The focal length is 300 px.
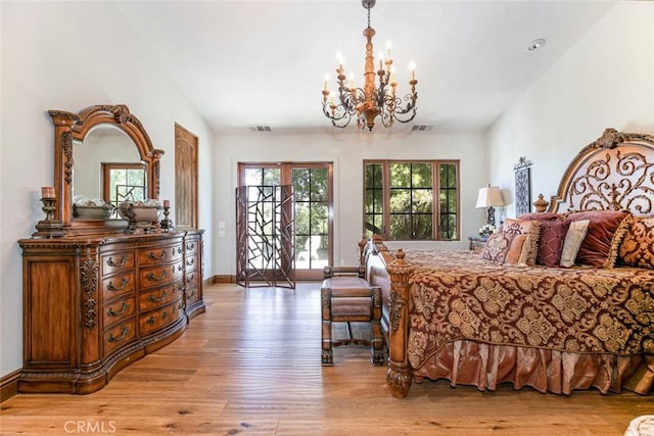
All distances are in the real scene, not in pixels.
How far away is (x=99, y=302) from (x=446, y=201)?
16.9ft

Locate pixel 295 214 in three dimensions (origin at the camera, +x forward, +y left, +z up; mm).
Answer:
(5535, 568, 56)

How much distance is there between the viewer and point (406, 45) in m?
3.39

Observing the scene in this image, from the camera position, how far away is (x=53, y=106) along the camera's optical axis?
7.68 feet

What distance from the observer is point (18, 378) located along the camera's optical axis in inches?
80.8

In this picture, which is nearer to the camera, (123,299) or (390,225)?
(123,299)

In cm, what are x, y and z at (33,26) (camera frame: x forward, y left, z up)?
(217, 210, 137)

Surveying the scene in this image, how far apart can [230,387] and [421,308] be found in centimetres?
144

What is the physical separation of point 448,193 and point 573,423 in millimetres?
4202

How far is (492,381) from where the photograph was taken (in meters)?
2.00

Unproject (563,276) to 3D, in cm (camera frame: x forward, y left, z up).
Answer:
(198, -154, -38)

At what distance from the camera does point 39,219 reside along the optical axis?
88.1 inches

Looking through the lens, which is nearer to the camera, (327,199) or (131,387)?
(131,387)

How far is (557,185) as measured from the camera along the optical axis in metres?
3.58

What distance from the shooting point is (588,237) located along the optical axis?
8.13ft

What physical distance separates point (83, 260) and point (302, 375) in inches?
68.9

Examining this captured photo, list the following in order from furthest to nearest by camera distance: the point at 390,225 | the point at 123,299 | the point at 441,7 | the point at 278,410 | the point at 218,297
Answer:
the point at 390,225 → the point at 218,297 → the point at 441,7 → the point at 123,299 → the point at 278,410

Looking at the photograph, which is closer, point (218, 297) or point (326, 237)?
point (218, 297)

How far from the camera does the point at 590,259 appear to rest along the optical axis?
2398 mm

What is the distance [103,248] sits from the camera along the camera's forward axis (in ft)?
7.29

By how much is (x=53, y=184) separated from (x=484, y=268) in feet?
10.9

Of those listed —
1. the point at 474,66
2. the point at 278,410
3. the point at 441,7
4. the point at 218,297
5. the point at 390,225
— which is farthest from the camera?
the point at 390,225

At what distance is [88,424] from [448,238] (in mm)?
5219
